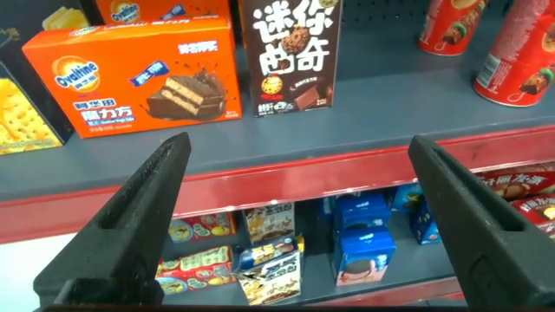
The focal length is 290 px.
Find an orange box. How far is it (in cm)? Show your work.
Pixel: (140, 76)
Endpoints: (47, 86), (234, 64)
Apparent size = sqrt((234 - 47)^2 + (86 - 64)^2) = 188 px
True size: about 18.5 cm
Distance from the camera = focal length * true size / apparent size = 290 * 18.5 / 188 = 28.5 cm
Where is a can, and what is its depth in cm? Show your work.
Pixel: (453, 16)
Endpoints: (426, 18), (474, 31)
Apparent size = sqrt((474 - 426)^2 + (31 - 18)^2) = 50 px
True size: about 6.9 cm
Distance from the camera = focal length * true size / apparent size = 290 * 6.9 / 50 = 40.0 cm
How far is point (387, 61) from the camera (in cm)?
42.4
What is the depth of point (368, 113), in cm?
33.0
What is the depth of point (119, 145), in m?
0.317
